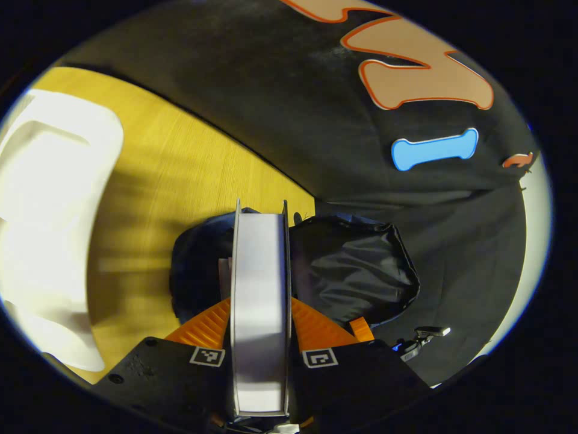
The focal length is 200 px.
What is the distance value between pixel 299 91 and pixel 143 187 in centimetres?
30.7

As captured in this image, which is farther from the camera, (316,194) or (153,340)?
(316,194)

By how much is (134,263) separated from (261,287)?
21.8cm

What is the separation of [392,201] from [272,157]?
54.9cm

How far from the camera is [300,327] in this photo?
0.10 m

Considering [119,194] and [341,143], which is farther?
[341,143]

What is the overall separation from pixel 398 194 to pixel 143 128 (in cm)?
80.2

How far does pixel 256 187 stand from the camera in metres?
0.48

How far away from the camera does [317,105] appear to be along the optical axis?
290 millimetres

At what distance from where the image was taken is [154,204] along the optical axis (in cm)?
24.4

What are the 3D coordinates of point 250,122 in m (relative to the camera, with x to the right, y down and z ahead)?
(-0.070, -0.212, 0.334)

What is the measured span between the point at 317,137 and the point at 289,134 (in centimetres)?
6.1

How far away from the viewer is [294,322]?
4.06 inches

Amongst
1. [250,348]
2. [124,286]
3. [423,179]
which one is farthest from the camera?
[423,179]

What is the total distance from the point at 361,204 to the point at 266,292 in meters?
0.74

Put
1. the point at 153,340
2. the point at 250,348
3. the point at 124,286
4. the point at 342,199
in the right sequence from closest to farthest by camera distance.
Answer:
the point at 153,340
the point at 250,348
the point at 124,286
the point at 342,199

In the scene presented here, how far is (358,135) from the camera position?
0.37m

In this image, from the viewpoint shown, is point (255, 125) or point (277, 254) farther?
point (255, 125)

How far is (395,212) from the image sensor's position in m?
0.85

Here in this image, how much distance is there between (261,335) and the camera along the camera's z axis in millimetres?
94

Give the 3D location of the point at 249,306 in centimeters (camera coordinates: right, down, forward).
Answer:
(-2.3, 6.2, 10.4)

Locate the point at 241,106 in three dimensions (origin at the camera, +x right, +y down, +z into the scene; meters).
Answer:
(-0.078, -0.227, 0.288)

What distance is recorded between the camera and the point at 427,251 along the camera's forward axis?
789 mm
